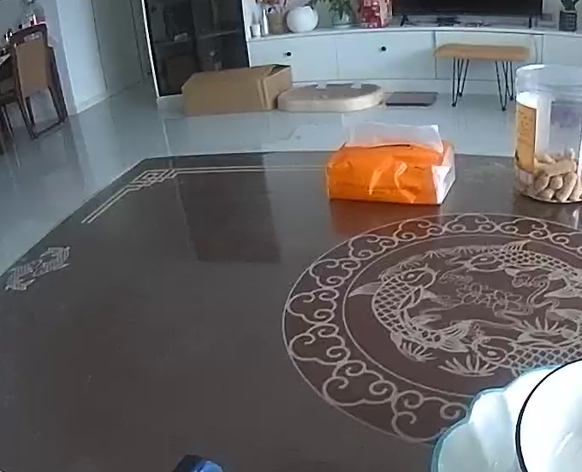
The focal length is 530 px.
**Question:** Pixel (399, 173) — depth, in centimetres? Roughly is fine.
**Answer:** 60 centimetres.

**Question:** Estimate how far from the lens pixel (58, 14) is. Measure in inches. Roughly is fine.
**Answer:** 154 inches.

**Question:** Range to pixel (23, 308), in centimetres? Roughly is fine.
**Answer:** 58 centimetres.

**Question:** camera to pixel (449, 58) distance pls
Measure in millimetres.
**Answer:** 2700 millimetres.

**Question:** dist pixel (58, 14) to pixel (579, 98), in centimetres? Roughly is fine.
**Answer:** 450 centimetres.

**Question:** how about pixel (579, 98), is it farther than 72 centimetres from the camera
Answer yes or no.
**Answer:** No.

